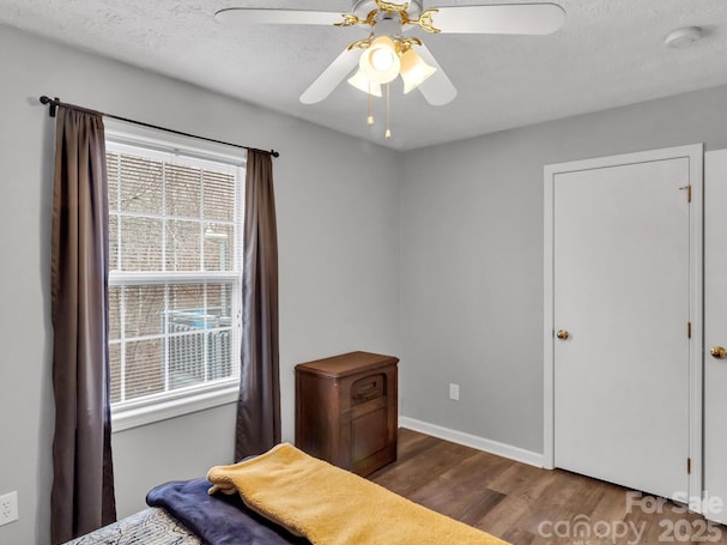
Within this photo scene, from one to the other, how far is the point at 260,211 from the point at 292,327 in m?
0.84

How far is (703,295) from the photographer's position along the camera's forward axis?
2.54 m

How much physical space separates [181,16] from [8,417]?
187 centimetres

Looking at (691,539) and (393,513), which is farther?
(691,539)

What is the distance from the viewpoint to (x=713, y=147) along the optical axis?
2.55 m

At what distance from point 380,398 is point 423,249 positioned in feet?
4.48

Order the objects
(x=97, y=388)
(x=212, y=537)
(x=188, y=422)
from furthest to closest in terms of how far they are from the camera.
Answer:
(x=188, y=422) > (x=97, y=388) > (x=212, y=537)

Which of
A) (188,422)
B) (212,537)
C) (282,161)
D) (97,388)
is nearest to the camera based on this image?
(212,537)

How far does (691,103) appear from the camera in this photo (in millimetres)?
2612

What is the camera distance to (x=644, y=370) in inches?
108

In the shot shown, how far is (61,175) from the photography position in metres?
2.03

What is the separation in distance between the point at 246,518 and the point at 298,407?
1649 millimetres

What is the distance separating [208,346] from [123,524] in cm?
133

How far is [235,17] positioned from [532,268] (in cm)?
261

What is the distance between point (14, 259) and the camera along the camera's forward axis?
6.43ft

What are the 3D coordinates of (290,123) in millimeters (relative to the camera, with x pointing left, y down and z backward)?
(509, -1036, -3104)

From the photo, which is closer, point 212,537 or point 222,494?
point 212,537

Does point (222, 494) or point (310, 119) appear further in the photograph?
point (310, 119)

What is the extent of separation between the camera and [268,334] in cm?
280

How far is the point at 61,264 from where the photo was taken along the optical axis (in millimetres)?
2039

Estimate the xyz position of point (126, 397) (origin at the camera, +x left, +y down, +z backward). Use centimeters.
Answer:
(126, 66, -237)

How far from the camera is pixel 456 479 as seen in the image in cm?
300

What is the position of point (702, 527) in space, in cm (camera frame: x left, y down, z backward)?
(-187, 140, -242)
